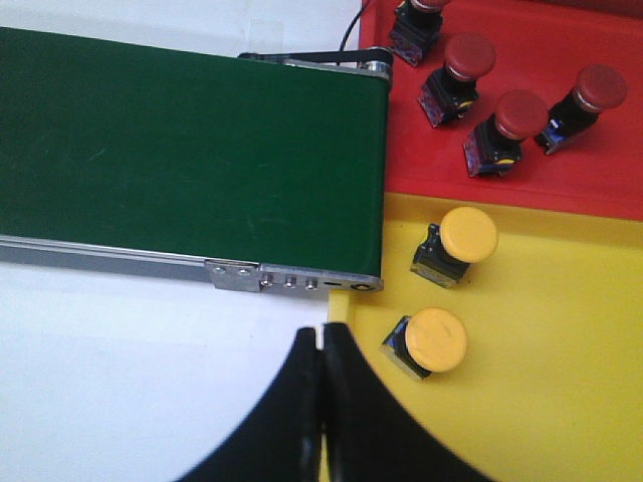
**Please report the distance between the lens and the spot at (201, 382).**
around 347 millimetres

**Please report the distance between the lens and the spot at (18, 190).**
around 306 millimetres

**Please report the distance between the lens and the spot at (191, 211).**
around 313 millimetres

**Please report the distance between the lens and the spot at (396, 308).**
around 377 millimetres

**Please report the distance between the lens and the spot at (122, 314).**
around 357 millimetres

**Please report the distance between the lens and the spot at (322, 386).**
around 89 millimetres

